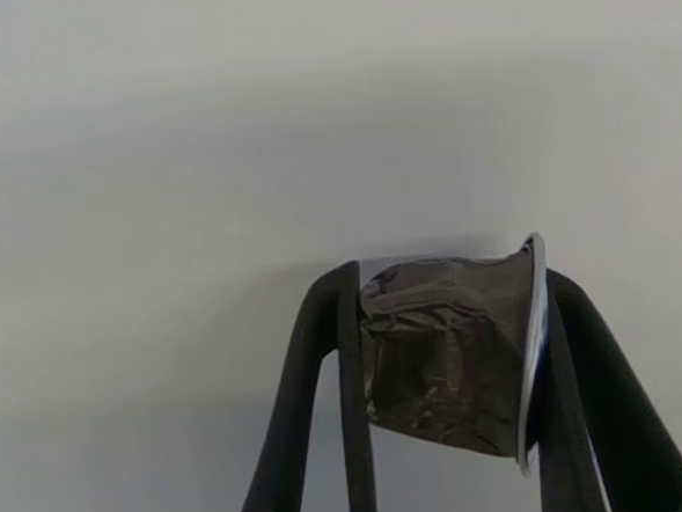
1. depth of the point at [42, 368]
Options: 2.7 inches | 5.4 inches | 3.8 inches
5.4 inches
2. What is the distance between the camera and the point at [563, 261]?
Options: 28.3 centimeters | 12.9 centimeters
12.9 centimeters
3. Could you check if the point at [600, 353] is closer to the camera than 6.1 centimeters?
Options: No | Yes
No
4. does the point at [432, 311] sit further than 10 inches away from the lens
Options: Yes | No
No
